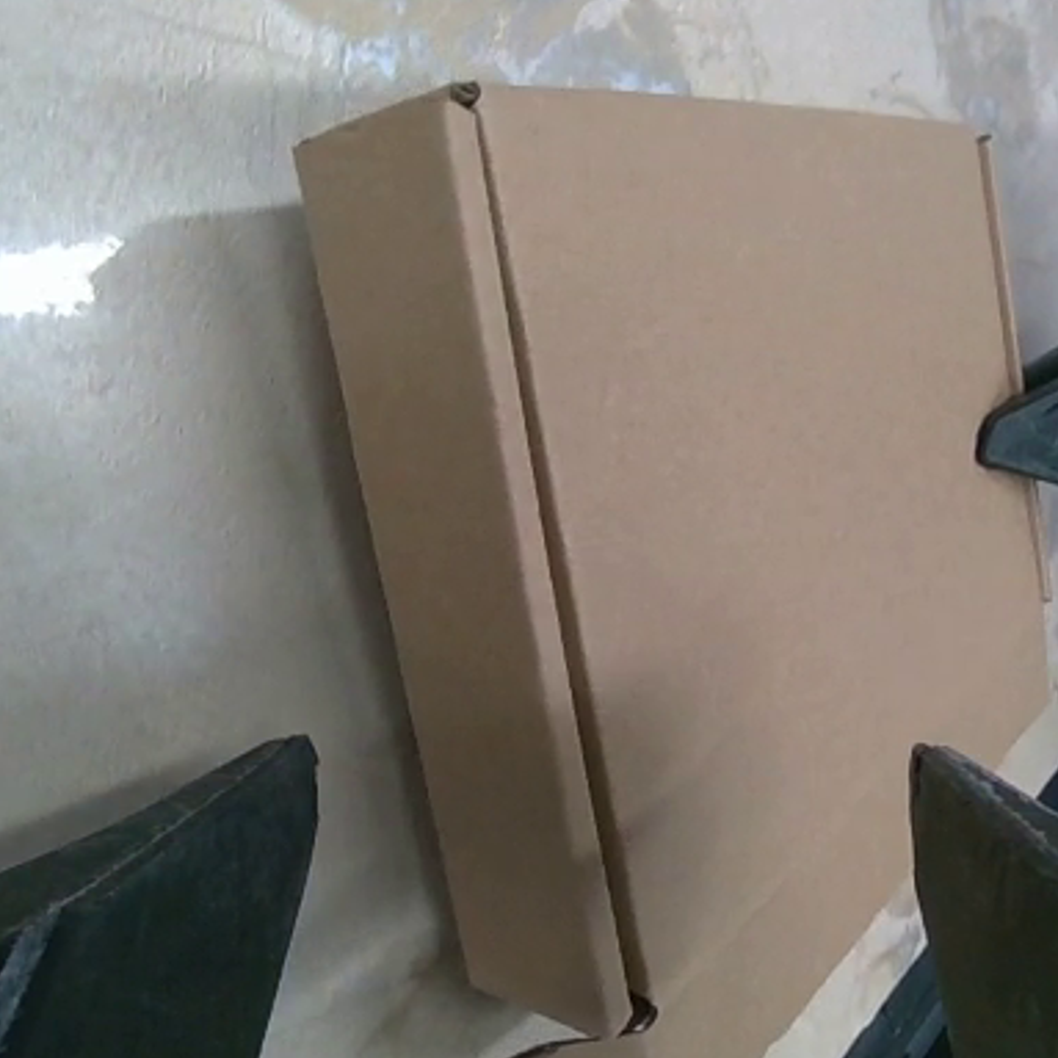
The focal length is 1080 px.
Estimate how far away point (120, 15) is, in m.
0.148
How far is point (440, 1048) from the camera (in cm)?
18.7
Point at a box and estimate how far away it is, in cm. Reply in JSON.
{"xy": [678, 349], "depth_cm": 16.8}
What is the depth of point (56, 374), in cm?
14.1
